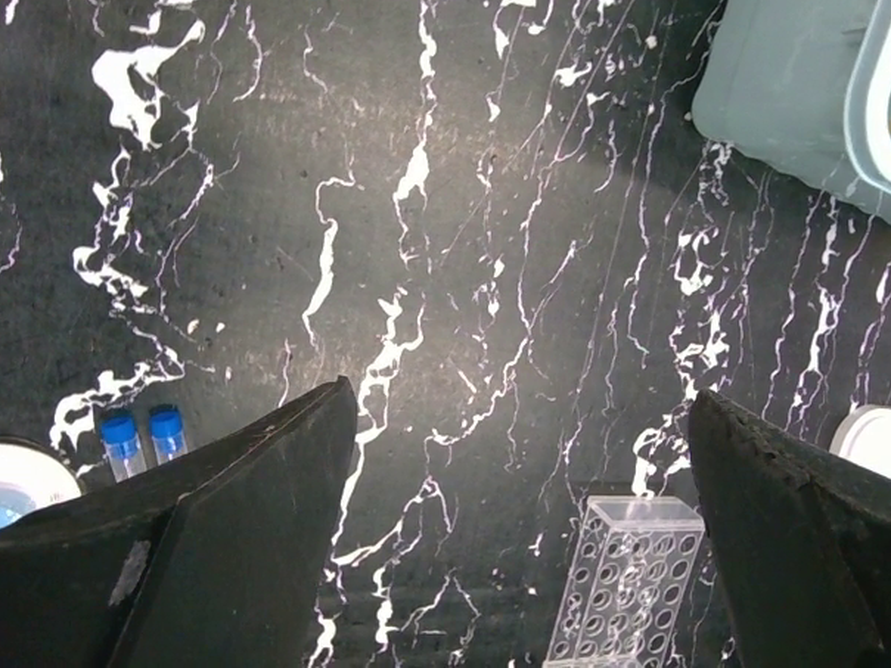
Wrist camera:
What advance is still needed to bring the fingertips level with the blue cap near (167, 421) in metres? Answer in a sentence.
The along-axis distance from the fingertips to the blue cap near (167, 421) works out to 0.069 m.
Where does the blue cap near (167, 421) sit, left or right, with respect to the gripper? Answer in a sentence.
With the gripper as reference, the blue cap near (167, 421) sits to the left.
